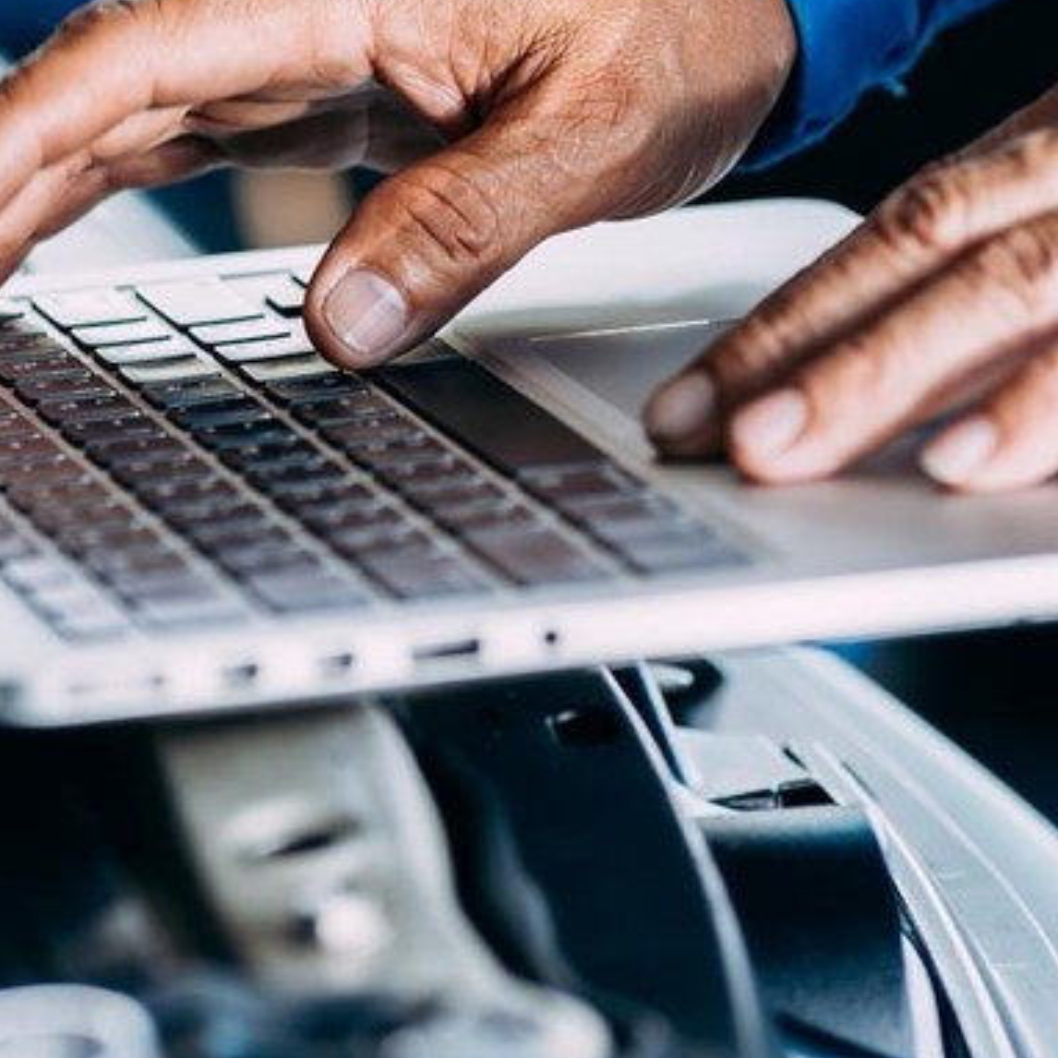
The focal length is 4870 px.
| depth reading for the laptop keyboard | 80.8 cm |
| the point at (1039, 184) depth | 85.6 cm |
| spatial distance the laptop key at (538, 555) to the laptop keyboard at (239, 466) | 7.4 cm |
| the point at (1039, 184) distance from the point at (646, 624) | 15.7 cm |
| nearer the camera, the point at (164, 20) or the laptop key at (538, 555) | The laptop key at (538, 555) |
